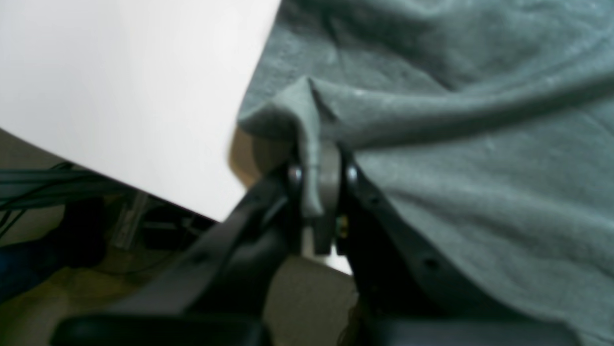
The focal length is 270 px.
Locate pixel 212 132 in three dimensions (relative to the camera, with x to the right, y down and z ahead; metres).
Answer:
(-0.038, -0.016, 0.110)

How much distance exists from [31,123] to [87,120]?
0.024 meters

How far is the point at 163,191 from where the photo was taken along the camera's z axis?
0.109 m

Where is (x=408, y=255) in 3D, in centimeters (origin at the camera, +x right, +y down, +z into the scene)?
(2.4, 2.0, 6.4)

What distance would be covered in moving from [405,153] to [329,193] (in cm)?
5.4

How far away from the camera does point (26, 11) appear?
0.114 metres

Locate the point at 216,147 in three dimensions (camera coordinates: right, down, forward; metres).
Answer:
(-0.036, -0.010, 0.110)

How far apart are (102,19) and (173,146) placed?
0.061 metres

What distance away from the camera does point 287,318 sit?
0.852 metres

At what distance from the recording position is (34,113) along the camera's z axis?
0.112 m

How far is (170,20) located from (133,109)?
0.039 m

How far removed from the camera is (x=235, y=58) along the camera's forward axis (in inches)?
4.36

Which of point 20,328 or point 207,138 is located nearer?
point 207,138

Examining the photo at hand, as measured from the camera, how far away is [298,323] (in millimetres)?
851

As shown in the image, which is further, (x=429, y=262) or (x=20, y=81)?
(x=20, y=81)

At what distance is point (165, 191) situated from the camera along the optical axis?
0.357 feet

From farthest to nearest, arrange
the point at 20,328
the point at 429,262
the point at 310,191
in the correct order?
the point at 20,328 > the point at 310,191 > the point at 429,262

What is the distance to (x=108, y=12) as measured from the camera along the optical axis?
112 millimetres

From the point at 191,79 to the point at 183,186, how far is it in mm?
43

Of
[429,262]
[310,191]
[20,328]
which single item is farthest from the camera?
[20,328]

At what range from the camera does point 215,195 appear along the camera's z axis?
10.9cm

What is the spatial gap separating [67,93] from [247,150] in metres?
0.077
